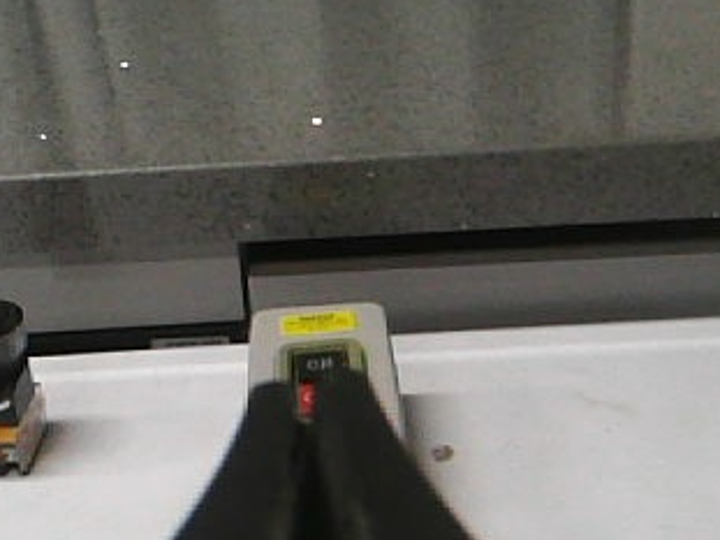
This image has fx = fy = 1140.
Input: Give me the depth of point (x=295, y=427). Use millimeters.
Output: Roughly 101 millimeters.
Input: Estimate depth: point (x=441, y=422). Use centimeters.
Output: That's 49.2 centimeters.
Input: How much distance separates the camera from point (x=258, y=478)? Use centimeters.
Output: Looks like 9.2 centimeters.
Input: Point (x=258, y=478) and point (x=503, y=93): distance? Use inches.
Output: I'd say 19.6 inches.
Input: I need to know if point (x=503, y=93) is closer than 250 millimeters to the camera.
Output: No.
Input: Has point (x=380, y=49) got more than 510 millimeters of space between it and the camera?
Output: Yes.
